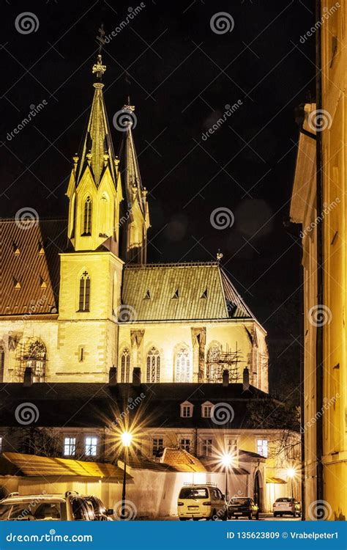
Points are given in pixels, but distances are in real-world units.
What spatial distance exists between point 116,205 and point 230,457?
25.4 metres

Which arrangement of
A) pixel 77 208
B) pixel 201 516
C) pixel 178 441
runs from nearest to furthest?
1. pixel 201 516
2. pixel 178 441
3. pixel 77 208

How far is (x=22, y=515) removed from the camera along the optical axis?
1625cm

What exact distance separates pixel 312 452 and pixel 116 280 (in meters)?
57.8

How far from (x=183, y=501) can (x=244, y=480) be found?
2677cm

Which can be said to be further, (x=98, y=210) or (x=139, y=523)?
(x=98, y=210)

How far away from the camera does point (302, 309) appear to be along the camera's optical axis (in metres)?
29.9

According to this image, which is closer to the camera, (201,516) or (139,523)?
(139,523)

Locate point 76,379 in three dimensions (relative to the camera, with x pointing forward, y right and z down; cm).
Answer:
(7425, -758, 815)

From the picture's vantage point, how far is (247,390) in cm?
7094

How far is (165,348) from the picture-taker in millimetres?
78625

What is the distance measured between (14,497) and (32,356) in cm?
6027

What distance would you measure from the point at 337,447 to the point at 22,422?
53.5 m

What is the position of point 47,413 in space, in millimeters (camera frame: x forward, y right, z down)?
(67188, -8875, 9754)

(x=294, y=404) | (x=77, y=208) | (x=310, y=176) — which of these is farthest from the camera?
(x=77, y=208)

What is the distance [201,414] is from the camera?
218 feet

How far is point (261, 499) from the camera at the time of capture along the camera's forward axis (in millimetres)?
61094

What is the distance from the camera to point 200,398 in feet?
227

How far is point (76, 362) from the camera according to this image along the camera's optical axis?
245ft

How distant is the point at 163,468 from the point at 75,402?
17.8m

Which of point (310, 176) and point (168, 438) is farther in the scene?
point (168, 438)

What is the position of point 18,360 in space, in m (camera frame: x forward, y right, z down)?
(77.62, -12.64, 6.97)

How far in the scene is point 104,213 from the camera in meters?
76.2
